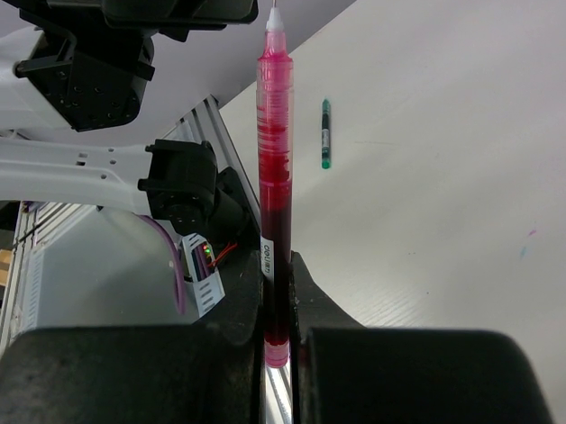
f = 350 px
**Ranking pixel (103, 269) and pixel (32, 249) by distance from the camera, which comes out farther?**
pixel (32, 249)

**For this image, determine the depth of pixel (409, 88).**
438 mm

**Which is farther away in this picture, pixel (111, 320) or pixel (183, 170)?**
pixel (111, 320)

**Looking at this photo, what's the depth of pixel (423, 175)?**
377 mm

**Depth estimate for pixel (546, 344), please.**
265 mm

